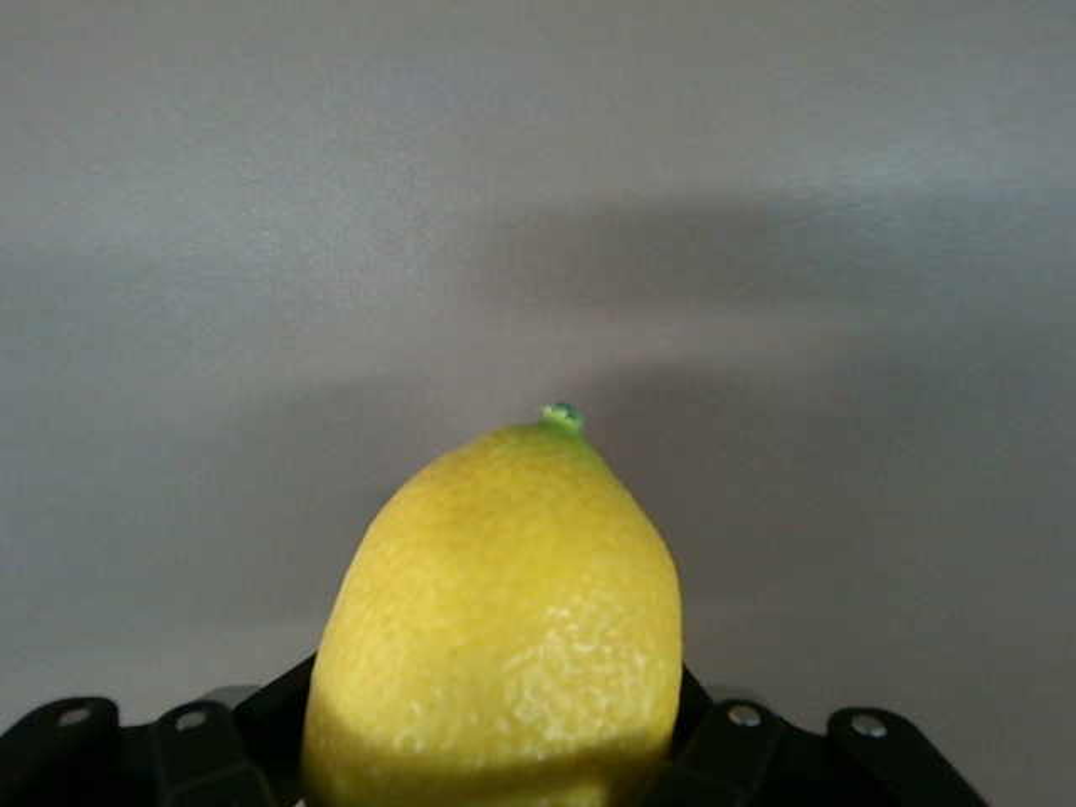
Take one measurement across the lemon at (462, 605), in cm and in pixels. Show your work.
Real size: about 5.8 cm
Opposite edges: (335, 605), (680, 605)
Size in the image = 680 - 335 = 345 px
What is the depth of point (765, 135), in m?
0.19
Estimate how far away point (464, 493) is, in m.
0.11
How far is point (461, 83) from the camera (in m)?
0.19
